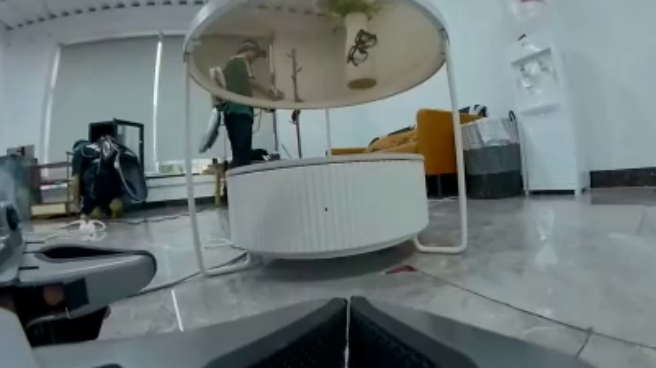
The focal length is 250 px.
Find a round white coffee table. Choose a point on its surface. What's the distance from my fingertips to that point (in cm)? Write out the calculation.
Where the fingertips would meet: pixel (334, 297), depth ~ 10.7 cm
Round white coffee table: pixel (326, 205), depth ~ 36.4 cm
Ahead = object depth - fingertip depth = 36.4 - 10.7 = 25.7 cm
Right of the fingertips ~ -2.7 cm
Down from the fingertips ~ -1.8 cm
Distance = sqrt(ahead**2 + right**2 + down**2) = sqrt(25.7**2 + (-2.7)**2 + (-1.8)**2) = 25.9 cm
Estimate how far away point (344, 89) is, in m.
0.736
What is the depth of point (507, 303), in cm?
24.0
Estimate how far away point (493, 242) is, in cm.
48.0
